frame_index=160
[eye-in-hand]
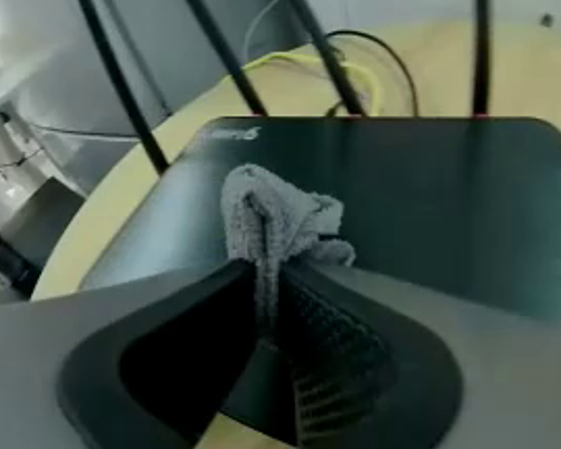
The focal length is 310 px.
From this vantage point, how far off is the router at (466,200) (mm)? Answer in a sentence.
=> The router at (466,200) sits about 128 millimetres away.
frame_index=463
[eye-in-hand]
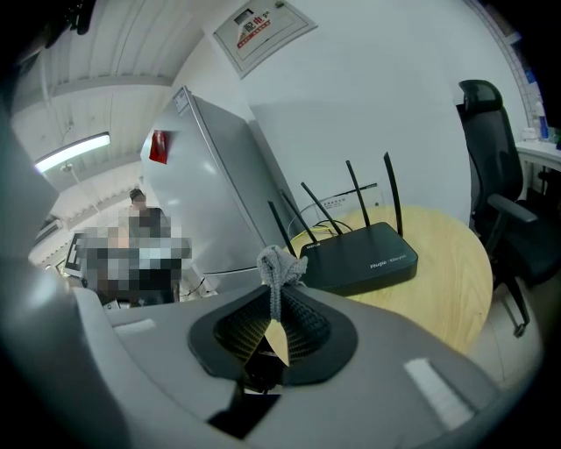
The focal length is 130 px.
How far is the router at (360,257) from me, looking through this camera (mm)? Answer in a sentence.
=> It's roughly 230 millimetres from the lens.
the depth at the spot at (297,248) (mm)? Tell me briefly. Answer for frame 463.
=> Approximately 464 millimetres.
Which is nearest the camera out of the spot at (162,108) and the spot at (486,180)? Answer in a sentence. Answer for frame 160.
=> It looks like the spot at (486,180) is nearer.
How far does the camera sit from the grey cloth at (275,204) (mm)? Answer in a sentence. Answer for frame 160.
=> I'd say 107 millimetres.
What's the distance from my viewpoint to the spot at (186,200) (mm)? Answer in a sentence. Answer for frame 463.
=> I'd say 486 millimetres.
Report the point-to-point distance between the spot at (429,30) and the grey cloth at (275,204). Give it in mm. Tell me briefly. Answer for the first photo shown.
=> approx 315 millimetres
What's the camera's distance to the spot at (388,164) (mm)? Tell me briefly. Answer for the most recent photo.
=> Close to 205 millimetres.
